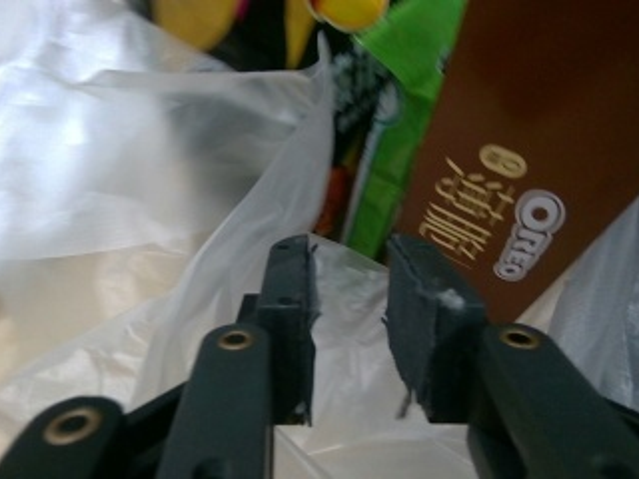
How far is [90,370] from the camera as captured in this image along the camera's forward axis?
20.8 cm

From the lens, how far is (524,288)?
145mm

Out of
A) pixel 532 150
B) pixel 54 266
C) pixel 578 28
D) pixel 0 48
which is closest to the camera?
pixel 578 28

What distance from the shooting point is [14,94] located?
33.4 cm

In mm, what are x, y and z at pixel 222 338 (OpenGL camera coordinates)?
(-16, -16, -72)

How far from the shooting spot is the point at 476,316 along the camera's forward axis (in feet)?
0.244

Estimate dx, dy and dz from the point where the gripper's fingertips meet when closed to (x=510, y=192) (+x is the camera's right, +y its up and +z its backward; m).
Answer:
(0.044, 0.020, -0.007)

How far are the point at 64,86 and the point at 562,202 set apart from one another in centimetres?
36.2

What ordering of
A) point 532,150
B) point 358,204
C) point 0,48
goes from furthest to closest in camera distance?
point 0,48
point 358,204
point 532,150

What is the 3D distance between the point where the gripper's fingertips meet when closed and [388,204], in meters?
0.067

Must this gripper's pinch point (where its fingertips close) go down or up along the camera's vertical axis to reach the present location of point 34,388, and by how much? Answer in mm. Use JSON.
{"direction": "down", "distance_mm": 64}

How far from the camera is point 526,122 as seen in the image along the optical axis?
0.342ft

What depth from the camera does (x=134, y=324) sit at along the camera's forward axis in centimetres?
21.9

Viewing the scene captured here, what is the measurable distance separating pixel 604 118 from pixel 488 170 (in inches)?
1.22

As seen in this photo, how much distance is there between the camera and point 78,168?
283 mm

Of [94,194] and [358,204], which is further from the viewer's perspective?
[94,194]

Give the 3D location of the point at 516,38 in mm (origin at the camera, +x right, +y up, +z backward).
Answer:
(42, 43, -93)

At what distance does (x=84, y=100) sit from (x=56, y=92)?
0.032 m

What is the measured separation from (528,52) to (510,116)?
0.016 m

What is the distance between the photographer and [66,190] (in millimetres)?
274

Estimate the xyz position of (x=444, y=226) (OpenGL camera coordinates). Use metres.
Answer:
(0.041, 0.004, -0.145)

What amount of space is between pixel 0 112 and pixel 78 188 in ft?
0.384

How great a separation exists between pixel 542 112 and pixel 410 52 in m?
0.052

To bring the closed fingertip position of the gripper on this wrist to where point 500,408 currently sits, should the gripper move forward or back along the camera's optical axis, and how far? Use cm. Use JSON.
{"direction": "back", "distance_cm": 5.2}

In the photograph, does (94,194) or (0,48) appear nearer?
(94,194)

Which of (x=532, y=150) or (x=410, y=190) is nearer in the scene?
(x=532, y=150)

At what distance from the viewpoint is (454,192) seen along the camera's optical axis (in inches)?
5.21
